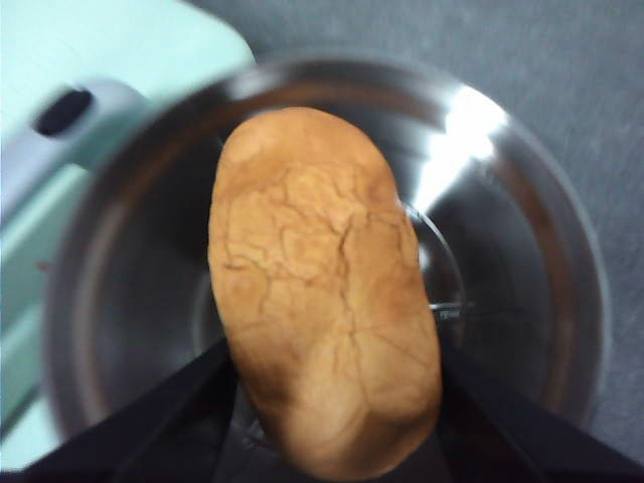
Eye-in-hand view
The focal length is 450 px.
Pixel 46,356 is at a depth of 12 centimeters.
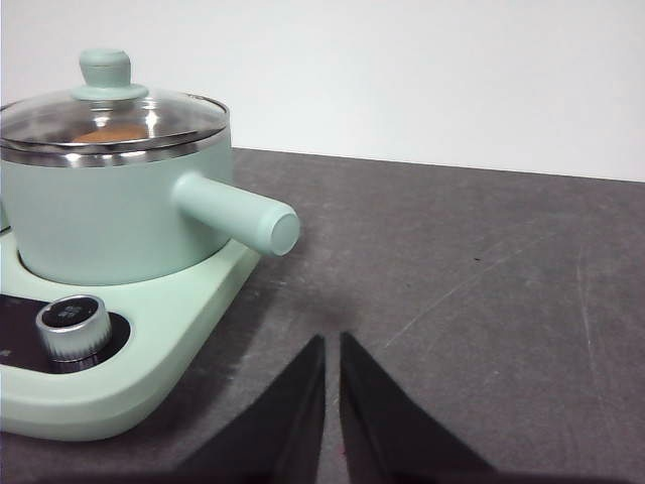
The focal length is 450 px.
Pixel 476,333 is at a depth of 35 centimeters.
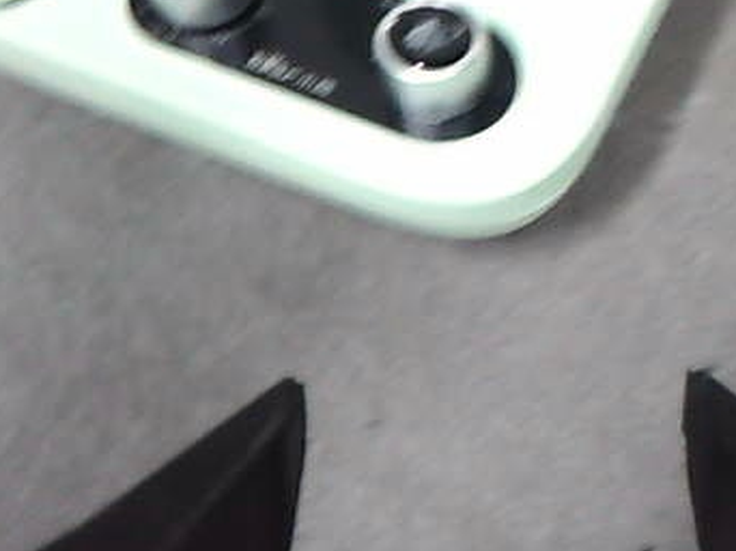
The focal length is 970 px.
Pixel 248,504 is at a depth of 10 centimeters.
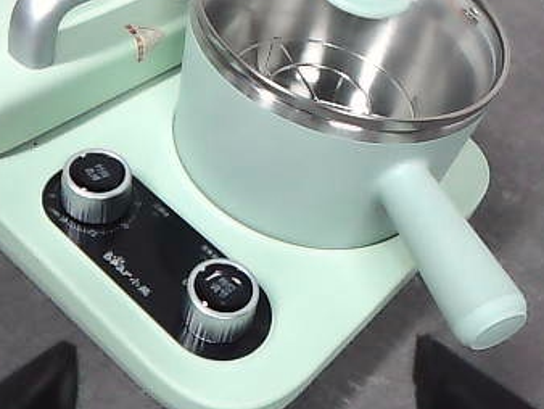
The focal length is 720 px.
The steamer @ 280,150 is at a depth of 33 centimeters.
